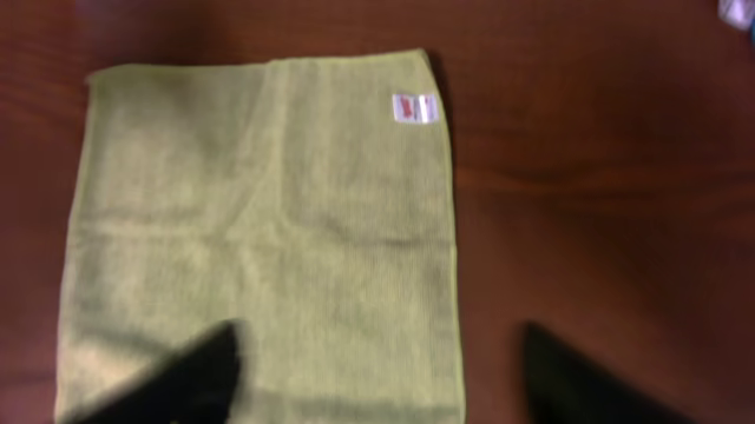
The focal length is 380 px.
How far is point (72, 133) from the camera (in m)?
0.329
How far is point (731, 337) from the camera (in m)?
0.253
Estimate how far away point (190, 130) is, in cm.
31.9
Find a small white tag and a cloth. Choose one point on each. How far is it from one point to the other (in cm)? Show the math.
Small white tag: at (415, 107), depth: about 30.4 cm
Cloth: at (263, 211), depth: about 29.8 cm
Difference across the image: about 14.5 cm
Depth difference = 30.4 - 29.8 = 0.6 cm
Distance = sqrt(difference across the image^2 + depth difference^2) = sqrt(14.5^2 + 0.6^2) = 14.5 cm
